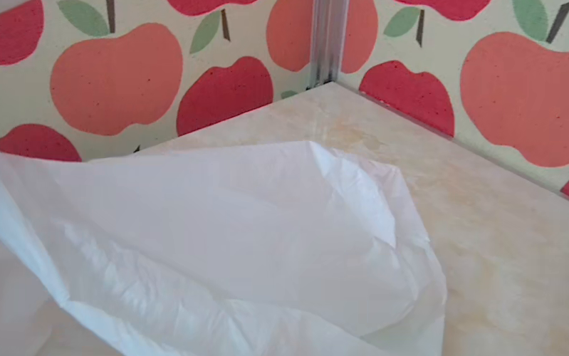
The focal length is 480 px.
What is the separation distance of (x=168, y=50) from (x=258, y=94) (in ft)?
0.625

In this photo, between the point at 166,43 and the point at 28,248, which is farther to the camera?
the point at 166,43

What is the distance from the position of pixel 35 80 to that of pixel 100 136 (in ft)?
0.376

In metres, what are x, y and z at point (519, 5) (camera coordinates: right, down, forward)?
(0.267, -0.183, 0.609)

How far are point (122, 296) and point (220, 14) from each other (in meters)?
0.593

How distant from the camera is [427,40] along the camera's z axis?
713 millimetres

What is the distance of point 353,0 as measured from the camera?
0.798 m

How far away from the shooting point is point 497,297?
0.451 meters

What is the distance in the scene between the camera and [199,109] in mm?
753

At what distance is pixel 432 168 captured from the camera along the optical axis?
62.0 centimetres

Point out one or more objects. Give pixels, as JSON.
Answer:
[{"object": "plastic bag", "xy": [213, 236]}]

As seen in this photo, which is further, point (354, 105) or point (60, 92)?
point (354, 105)

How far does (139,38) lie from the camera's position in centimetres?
64.1

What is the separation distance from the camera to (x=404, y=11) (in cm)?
73.1

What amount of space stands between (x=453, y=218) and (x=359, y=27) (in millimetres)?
377

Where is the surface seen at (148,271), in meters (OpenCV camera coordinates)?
(-0.057, 0.036, 0.191)

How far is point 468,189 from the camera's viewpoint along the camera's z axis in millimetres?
589

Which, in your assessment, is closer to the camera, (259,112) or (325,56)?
(259,112)
